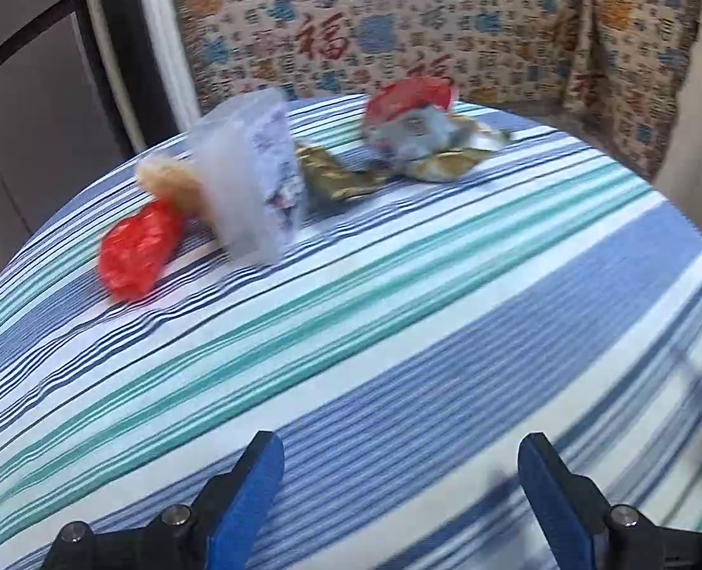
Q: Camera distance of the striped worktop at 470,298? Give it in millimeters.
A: Approximately 179 millimeters.
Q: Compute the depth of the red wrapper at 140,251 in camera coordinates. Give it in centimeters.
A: Looks like 22.3 centimeters.
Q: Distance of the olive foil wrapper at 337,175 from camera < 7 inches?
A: No
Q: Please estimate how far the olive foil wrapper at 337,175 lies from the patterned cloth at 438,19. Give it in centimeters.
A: roughly 76.5 centimeters
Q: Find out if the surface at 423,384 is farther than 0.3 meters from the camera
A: No
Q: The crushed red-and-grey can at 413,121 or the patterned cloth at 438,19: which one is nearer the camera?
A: The crushed red-and-grey can is the nearer one.
